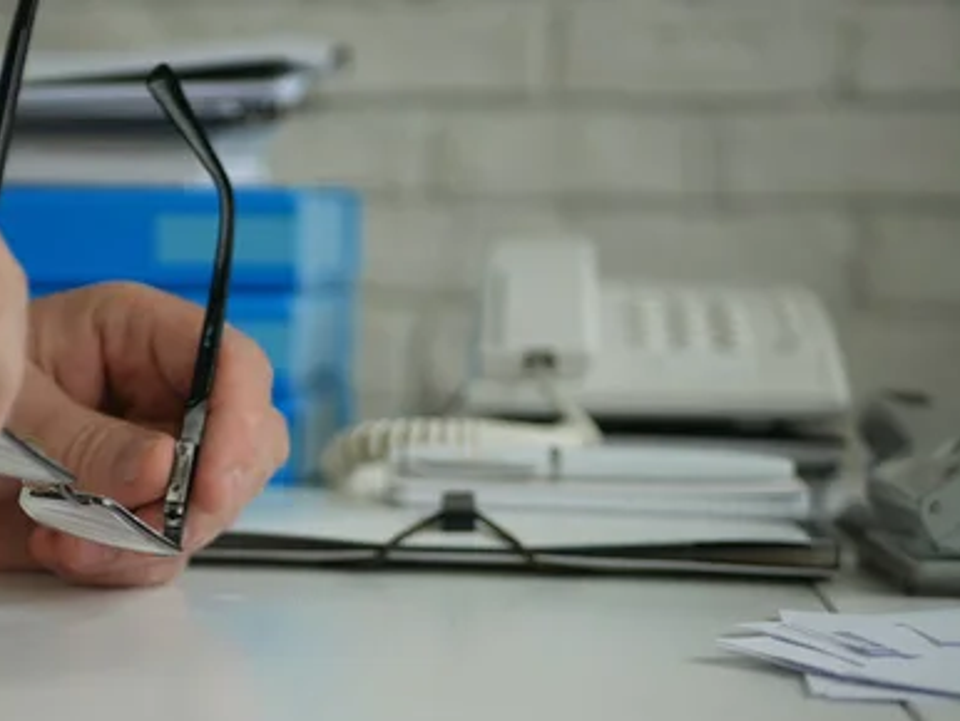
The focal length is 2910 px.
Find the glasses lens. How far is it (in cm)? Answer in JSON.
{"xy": [93, 520], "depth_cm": 87.6}
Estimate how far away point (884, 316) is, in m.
1.394
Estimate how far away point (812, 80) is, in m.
1.389
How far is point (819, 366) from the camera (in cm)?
124.1
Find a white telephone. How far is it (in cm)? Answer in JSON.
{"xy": [605, 364], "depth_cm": 125.7}
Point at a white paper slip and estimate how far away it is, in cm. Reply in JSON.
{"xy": [864, 692], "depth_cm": 83.2}
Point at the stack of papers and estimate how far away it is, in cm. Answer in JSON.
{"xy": [605, 481], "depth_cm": 111.0}
